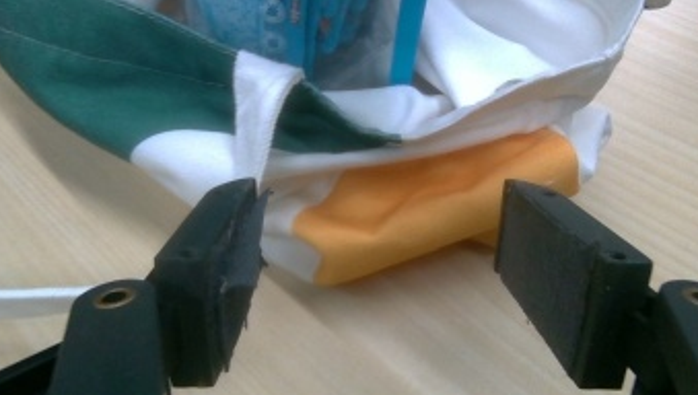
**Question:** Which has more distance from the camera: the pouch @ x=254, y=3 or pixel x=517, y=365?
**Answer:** The pouch @ x=254, y=3

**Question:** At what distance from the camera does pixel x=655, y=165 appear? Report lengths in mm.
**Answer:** 221mm

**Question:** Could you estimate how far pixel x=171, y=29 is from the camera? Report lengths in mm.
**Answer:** 165mm

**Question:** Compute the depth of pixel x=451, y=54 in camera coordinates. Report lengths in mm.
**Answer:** 235mm

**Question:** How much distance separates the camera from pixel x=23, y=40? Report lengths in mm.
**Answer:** 184mm

